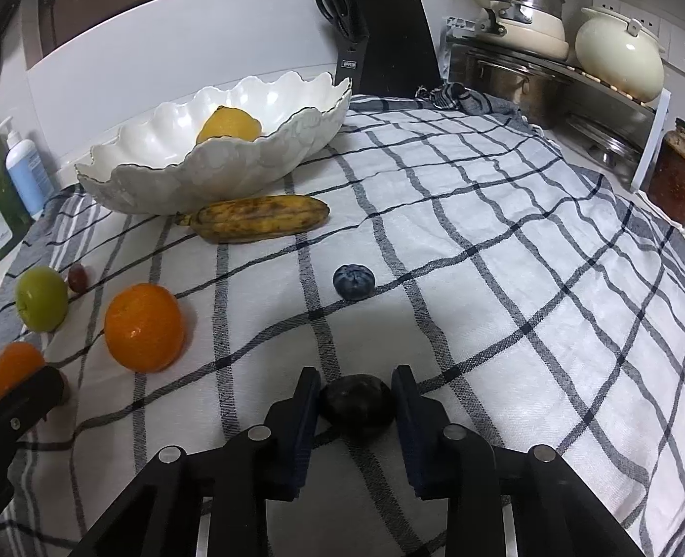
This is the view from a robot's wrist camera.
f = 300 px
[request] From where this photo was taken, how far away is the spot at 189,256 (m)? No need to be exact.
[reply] Approx. 0.19 meters
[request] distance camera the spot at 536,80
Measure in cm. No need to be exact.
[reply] Approx. 33 centimeters
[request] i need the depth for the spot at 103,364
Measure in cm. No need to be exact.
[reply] Approx. 13 centimeters
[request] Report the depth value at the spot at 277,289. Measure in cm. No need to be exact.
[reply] Approx. 17 centimeters
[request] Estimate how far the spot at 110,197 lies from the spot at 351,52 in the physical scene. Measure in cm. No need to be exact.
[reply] Approx. 38 centimeters
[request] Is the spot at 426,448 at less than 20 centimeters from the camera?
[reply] Yes
